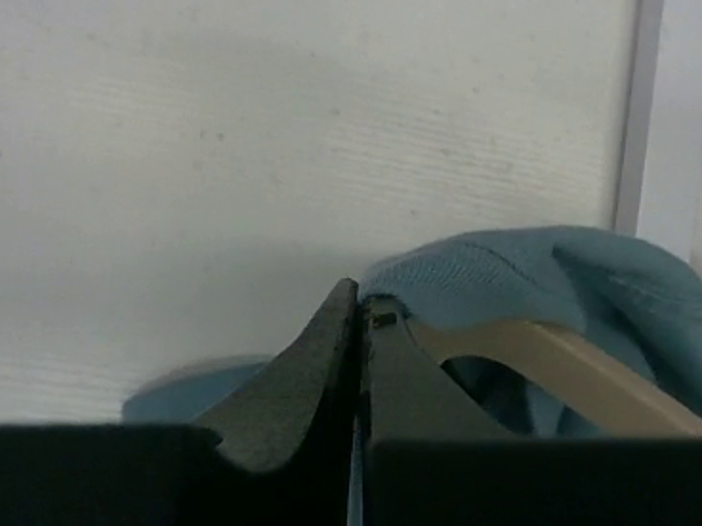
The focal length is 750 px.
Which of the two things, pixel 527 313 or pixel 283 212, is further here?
pixel 283 212

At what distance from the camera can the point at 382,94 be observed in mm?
334

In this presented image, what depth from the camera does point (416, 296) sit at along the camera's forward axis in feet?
0.589

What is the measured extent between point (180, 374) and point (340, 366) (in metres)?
0.236

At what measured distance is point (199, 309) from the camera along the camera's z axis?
0.334 meters

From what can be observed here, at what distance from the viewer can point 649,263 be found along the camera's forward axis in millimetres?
200

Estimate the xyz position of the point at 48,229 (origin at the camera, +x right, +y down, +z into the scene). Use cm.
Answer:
(-13.0, -1.5, 32.8)

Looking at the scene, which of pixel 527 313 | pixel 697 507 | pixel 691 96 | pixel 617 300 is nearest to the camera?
pixel 697 507

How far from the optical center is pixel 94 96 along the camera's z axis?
326 mm

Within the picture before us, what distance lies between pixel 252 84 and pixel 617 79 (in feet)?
0.557

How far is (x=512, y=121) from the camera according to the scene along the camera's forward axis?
0.337m

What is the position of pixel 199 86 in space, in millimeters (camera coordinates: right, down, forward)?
(-67, -78, 329)

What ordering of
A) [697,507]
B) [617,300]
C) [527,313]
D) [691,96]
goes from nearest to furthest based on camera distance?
[697,507], [527,313], [617,300], [691,96]

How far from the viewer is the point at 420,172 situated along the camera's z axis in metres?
0.336

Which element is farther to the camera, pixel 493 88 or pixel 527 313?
pixel 493 88

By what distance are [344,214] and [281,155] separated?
0.126 ft

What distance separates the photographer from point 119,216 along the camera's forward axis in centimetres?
33.0

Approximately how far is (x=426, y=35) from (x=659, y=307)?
7.14 inches

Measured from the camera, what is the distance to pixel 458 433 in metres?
0.079

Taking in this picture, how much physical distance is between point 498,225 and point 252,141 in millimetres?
118

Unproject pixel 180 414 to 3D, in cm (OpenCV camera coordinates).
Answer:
(-2.0, 1.8, 8.9)

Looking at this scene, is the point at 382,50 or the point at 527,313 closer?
the point at 527,313

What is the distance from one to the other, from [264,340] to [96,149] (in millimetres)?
111
